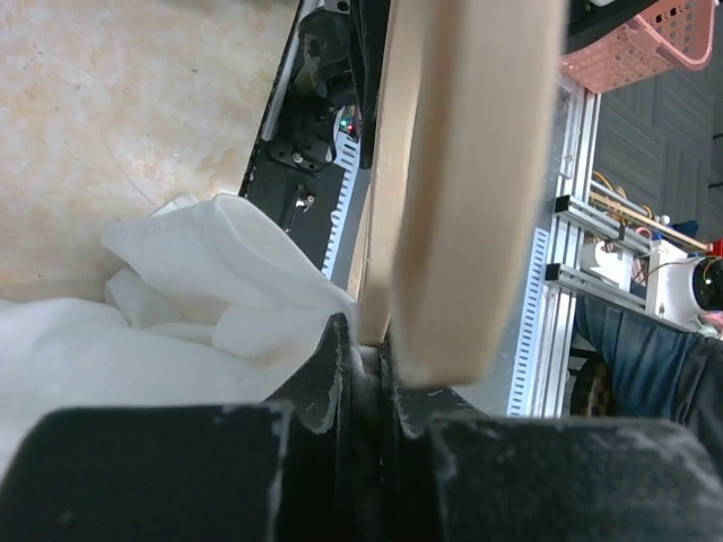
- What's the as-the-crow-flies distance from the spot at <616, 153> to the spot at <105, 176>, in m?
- 2.498 m
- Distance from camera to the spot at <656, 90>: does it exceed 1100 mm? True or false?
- true
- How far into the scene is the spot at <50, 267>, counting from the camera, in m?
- 0.415 m
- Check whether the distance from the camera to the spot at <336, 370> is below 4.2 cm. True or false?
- false
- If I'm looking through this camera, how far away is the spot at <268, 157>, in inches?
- 20.8 in
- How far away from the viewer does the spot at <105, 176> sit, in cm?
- 44.3 cm
